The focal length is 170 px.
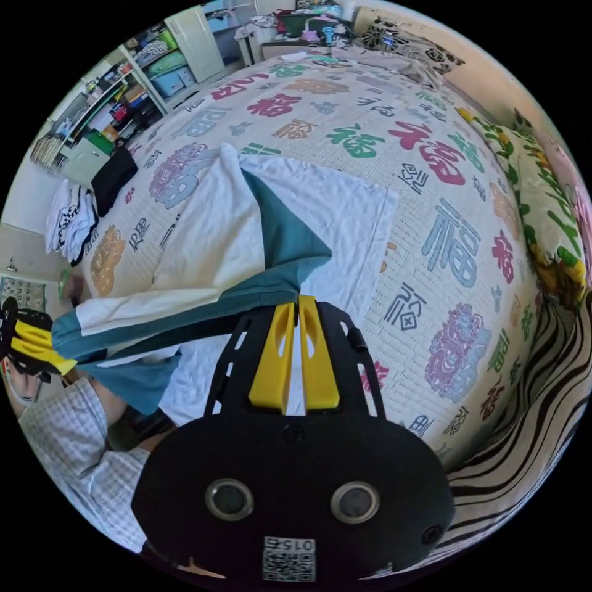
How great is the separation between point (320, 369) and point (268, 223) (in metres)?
0.203

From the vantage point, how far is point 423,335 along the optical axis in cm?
20.6

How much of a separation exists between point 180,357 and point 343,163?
1.294ft

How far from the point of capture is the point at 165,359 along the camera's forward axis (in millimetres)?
217

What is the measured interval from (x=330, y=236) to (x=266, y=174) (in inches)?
5.64

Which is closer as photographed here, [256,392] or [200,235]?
[256,392]

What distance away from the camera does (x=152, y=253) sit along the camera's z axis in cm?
23.7

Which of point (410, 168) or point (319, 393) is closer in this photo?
point (319, 393)

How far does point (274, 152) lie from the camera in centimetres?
22.7

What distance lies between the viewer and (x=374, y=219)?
0.212 meters

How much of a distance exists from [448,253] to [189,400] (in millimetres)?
481

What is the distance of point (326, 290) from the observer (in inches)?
8.42

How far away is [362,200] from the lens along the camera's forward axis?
0.701ft

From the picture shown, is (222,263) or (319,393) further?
(222,263)

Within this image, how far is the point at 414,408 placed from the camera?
20.5 centimetres

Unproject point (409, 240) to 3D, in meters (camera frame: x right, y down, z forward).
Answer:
(0.160, -0.088, 0.210)

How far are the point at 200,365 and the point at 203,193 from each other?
0.897 feet

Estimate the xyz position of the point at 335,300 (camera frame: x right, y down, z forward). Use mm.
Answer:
(46, -1, 213)

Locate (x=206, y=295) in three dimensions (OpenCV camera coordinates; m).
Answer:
(-0.126, -0.008, 0.220)

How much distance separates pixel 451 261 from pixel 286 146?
12.98 inches

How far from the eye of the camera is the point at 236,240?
22.2cm
